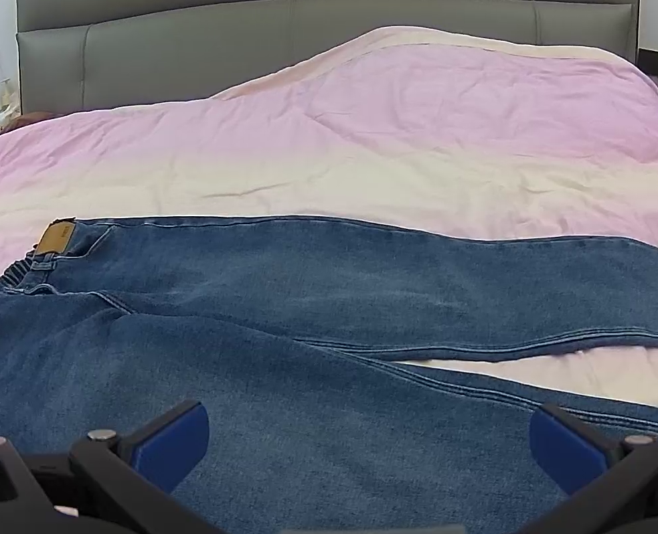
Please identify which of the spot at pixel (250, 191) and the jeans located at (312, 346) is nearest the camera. The jeans located at (312, 346) sits closer.
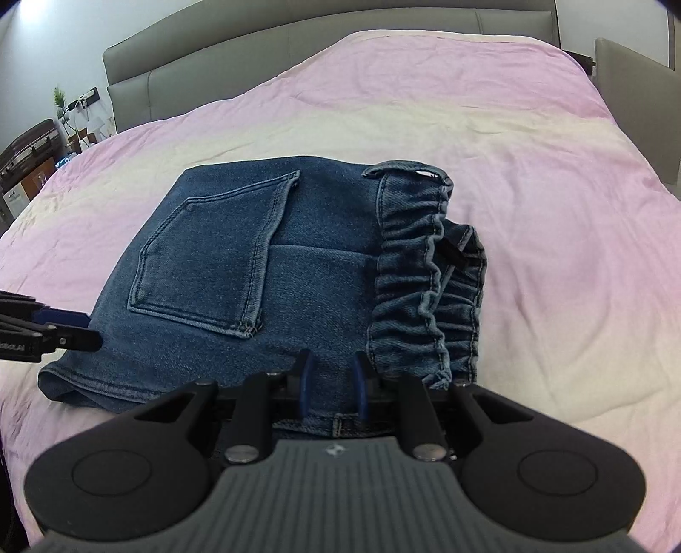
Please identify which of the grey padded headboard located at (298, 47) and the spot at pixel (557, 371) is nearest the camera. The spot at pixel (557, 371) sits closer.
